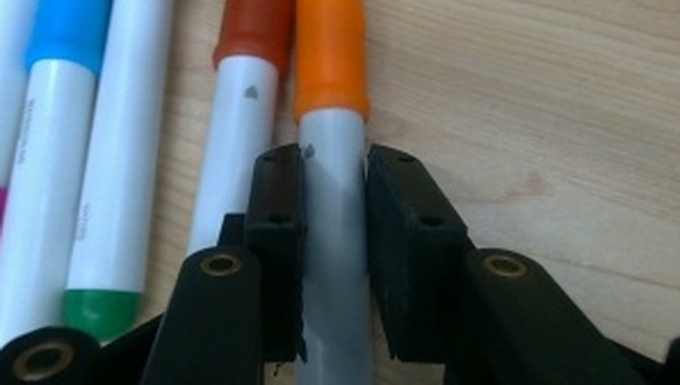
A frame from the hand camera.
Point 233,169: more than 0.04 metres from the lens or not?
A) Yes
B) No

A

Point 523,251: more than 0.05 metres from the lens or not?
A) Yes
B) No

A

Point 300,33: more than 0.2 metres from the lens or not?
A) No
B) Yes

A

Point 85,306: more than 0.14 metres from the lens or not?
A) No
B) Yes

A

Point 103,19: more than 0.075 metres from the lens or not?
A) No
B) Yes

B

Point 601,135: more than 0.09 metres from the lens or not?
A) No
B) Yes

B

